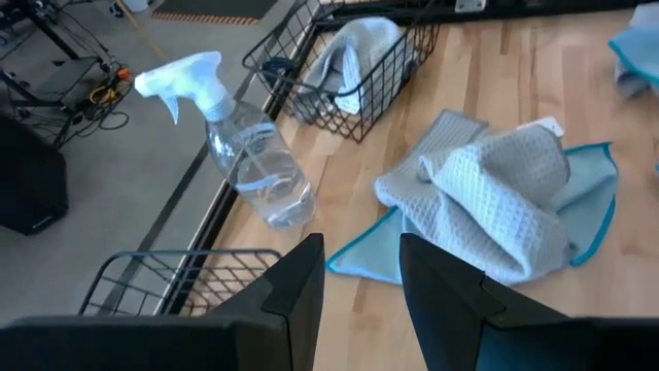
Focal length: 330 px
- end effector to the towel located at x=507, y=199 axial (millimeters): 179
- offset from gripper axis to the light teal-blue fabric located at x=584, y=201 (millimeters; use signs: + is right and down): (272, 84)
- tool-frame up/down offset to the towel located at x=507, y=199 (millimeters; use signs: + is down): 55
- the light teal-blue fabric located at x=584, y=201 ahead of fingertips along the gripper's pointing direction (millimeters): 248
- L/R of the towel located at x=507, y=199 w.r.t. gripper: right
